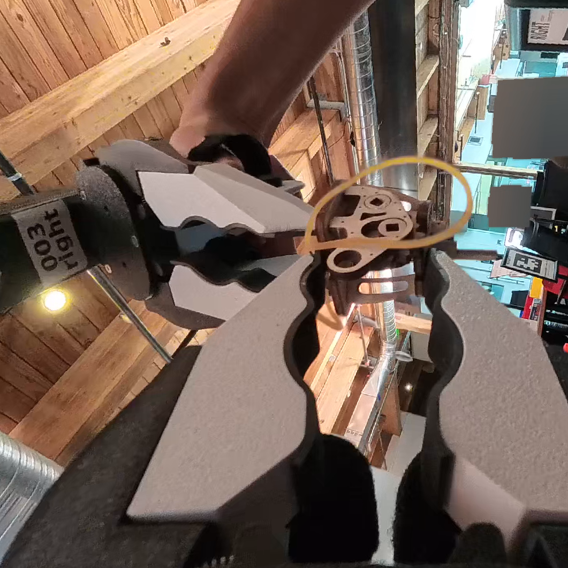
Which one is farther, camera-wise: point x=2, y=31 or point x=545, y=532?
point x=2, y=31
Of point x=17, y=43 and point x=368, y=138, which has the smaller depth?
point x=17, y=43
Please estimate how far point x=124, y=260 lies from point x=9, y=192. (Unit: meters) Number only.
2.10
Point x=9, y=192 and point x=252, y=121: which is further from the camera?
point x=9, y=192
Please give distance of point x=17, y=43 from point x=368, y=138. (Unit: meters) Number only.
2.91
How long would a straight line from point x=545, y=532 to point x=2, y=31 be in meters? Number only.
2.87
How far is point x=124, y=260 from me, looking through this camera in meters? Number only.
0.25
